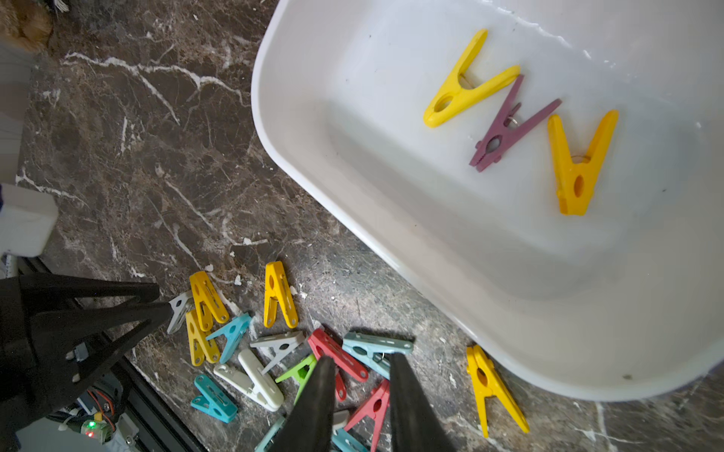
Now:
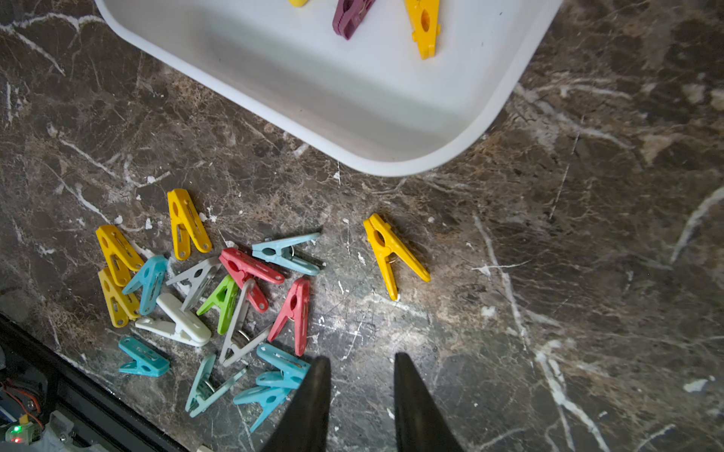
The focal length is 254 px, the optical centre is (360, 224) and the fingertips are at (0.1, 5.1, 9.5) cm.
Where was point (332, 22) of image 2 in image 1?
[470, 158]
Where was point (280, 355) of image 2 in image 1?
[350, 441]
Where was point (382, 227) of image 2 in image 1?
[486, 365]
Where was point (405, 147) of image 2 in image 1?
[523, 293]
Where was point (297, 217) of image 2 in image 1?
[390, 320]
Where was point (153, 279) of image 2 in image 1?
[237, 336]
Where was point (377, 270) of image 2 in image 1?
[469, 398]
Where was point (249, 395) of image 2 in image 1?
out of view
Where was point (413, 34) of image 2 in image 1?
[558, 192]
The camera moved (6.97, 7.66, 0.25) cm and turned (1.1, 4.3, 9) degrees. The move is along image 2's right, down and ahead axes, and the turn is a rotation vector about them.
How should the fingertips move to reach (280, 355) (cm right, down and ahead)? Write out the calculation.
Match in image 1: (350, 441)
Lens distortion: small
Corrected for the turn = (350, 441) rotated by (-1.1, -4.3, -9) degrees = (366, 450)
Parallax in y = 450 - 355 = 95 px
Pixels from centre = 450 - 224 = 226 px
Depth = (focal length * move down - pixels from centre * move ahead) / parallax = (254 * 7.66 - 226 * 0.25) / 95 = (1945.64 - 56.5) / 95 = 1889.14 / 95 = 19.9 cm
Right of the camera: about -6.3 cm
Down from the camera: about 9.6 cm
From the fingertips = (right, down, depth) - fingertips = (-6.3, 9.6, 19.9) - (0.1, 5.1, 9.5) = (-6.4, 4.5, 10.4) cm
Would closing now pinch that exact spot? no
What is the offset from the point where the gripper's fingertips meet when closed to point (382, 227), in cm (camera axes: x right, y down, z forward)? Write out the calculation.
Match in image 1: (486, 365)
Lens distortion: small
Corrected for the turn = (486, 365) rotated by (-1.1, -4.3, -9) degrees = (484, 347)
Parallax in y = 347 - 227 = 120 px
Pixels from centre = 347 - 224 = 123 px
Depth = (focal length * move down - pixels from centre * move ahead) / parallax = (254 * 7.66 - 123 * 0.25) / 120 = (1945.64 - 30.75) / 120 = 1914.89 / 120 = 16.0 cm
Right of the camera = (x - centre x) * depth / focal length = (382 - 360) * 16.0 / 254 = 1.4 cm
Down from the camera = (y - centre y) * depth / focal length = (227 - 224) * 16.0 / 254 = 0.2 cm
From the fingertips = (right, down, depth) - fingertips = (1.4, 0.2, 16.0) - (0.1, 5.1, 9.5) = (1.3, -4.9, 6.5) cm
Would closing now pinch that exact spot? no
